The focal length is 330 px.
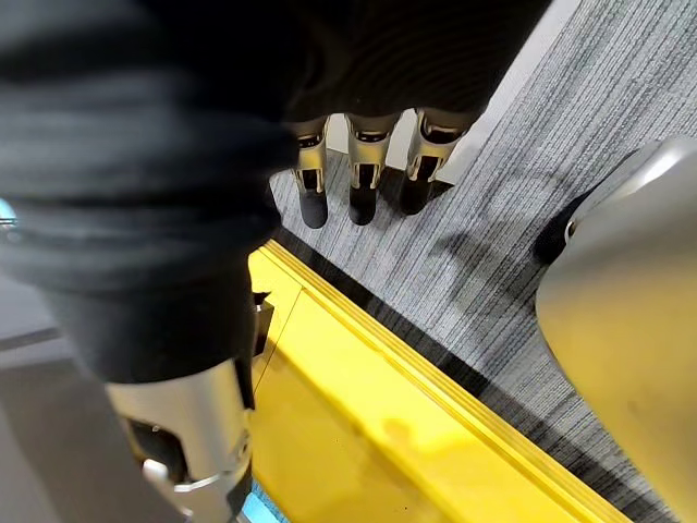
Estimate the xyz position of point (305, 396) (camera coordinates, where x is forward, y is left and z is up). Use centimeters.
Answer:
(54.8, 5.7, -20.3)

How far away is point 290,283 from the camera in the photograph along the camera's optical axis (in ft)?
1.744

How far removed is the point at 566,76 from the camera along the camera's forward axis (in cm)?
43.7

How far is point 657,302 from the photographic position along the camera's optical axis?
0.120 metres

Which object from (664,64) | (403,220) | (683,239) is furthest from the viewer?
(403,220)

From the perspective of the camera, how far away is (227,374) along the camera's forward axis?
0.065 meters

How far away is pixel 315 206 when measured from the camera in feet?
0.624

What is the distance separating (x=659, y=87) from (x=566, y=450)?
52.6cm

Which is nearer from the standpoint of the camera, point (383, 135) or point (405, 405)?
point (383, 135)

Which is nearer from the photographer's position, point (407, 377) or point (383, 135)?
point (383, 135)

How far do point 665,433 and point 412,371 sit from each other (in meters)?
0.346

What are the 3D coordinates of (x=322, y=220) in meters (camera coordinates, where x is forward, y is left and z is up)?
(0.204, 0.010, 0.034)

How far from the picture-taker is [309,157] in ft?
0.501

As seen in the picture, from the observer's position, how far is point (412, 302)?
620mm

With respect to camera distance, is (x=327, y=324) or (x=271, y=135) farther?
(x=327, y=324)

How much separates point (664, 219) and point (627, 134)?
1.323 ft

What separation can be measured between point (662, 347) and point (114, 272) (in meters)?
0.164

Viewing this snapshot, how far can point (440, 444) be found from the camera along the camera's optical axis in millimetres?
437

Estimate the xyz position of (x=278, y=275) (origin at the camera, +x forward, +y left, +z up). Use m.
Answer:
(0.543, 0.102, 0.000)

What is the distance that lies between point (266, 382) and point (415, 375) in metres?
0.284

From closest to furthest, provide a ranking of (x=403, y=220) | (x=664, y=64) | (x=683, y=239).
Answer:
1. (x=683, y=239)
2. (x=664, y=64)
3. (x=403, y=220)

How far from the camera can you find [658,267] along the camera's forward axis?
123mm
